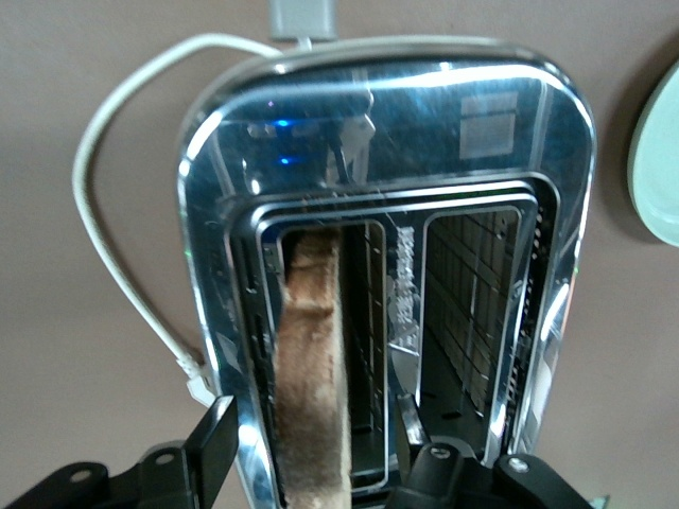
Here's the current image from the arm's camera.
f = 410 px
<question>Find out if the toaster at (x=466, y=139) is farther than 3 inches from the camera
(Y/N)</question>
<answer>Y</answer>
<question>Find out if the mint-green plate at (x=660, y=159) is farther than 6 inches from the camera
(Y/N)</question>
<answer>Y</answer>
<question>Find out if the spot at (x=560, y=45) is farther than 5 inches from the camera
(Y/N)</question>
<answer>Y</answer>
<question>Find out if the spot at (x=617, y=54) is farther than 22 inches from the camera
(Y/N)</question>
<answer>N</answer>
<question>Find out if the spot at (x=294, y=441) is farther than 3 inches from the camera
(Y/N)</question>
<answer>Y</answer>
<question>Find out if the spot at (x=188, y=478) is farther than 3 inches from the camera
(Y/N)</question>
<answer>Y</answer>
